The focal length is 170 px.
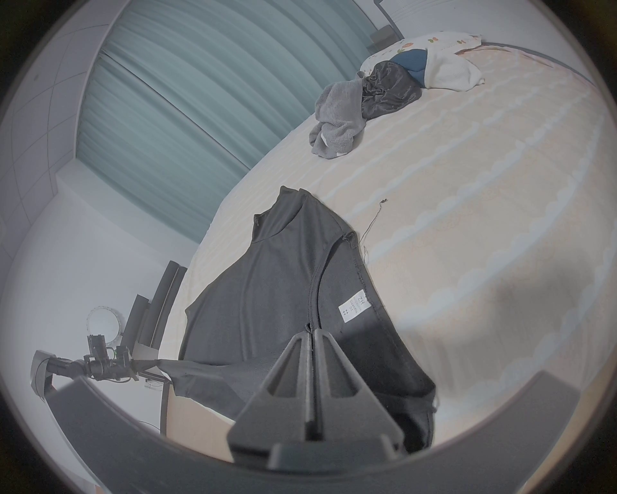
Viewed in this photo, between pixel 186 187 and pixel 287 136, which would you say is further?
pixel 186 187

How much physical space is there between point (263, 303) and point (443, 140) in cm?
36.7

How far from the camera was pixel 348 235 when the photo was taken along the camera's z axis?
7.89 inches

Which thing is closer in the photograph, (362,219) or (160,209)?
(362,219)

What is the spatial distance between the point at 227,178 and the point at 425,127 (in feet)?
6.008

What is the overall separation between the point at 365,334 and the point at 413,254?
87mm

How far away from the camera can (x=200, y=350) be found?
31.4cm

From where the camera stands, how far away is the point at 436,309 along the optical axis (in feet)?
0.352

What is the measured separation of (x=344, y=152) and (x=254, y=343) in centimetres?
39.6

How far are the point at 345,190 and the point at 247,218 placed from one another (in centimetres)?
38.8

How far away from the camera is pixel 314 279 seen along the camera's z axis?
0.206 metres

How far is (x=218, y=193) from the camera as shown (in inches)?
68.25

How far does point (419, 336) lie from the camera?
0.348 ft

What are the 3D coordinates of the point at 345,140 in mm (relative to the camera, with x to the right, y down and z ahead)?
(78, -221, 300)

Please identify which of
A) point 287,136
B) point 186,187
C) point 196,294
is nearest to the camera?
point 196,294

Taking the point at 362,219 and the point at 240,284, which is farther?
the point at 240,284

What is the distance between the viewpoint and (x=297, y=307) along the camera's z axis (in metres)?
0.203

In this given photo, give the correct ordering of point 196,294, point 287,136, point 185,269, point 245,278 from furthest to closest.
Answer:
point 185,269
point 287,136
point 196,294
point 245,278

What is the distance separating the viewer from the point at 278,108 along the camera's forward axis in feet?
3.688

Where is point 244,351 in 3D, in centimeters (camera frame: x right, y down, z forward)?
(-9.6, 15.7, 21.9)

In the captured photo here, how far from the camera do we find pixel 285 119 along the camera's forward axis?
120.2 cm

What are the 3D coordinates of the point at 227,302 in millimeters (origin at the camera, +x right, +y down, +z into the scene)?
(-175, 118, 330)

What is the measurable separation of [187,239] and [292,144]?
2.507 meters
